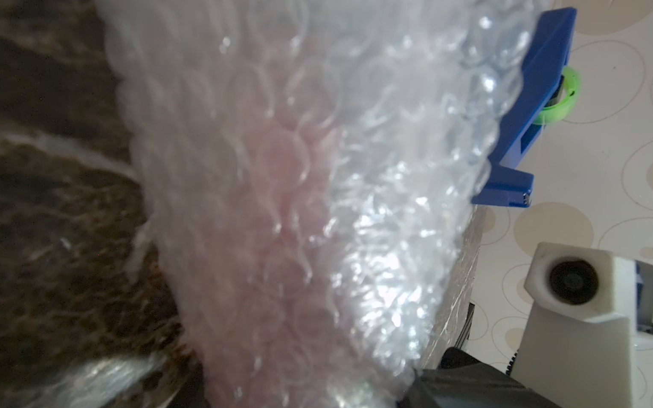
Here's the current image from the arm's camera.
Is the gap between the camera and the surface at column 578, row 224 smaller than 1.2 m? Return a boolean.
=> true
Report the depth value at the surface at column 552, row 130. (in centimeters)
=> Its depth is about 49.4 cm.
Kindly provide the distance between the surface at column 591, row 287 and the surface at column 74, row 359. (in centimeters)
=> Approximately 20.3 cm.
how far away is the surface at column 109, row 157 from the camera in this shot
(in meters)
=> 0.064 m from the camera.
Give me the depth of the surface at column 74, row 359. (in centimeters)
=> The camera is 6.4 cm from the surface at column 74, row 359.
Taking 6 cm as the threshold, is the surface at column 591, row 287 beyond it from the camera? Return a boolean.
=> true
